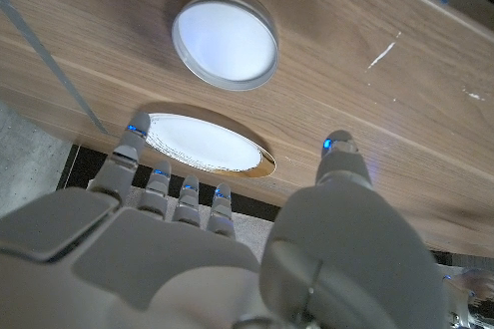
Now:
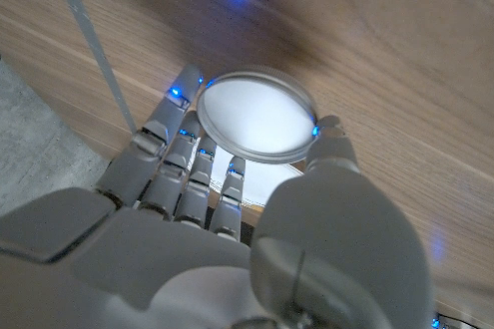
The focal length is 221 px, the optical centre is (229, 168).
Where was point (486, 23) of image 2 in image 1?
[328, 15]
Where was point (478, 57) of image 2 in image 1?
[332, 39]
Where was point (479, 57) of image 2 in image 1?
[333, 39]
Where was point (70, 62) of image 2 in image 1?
[5, 49]
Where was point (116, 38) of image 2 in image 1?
[48, 26]
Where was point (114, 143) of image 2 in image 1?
[72, 125]
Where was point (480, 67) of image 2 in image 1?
[336, 45]
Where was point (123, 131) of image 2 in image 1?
[78, 113]
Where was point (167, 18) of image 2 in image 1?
[92, 9]
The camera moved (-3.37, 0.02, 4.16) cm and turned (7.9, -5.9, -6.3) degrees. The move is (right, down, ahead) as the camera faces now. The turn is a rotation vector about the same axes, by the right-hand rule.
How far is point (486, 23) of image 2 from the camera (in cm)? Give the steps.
Match in image 1: (328, 15)
Lens distortion: small, but non-square pixels can throw off triangulation
Depth ≈ 10.5 cm
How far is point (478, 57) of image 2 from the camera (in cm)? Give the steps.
Match in image 1: (332, 39)
Lens distortion: small, but non-square pixels can throw off triangulation
Depth ≈ 11.7 cm
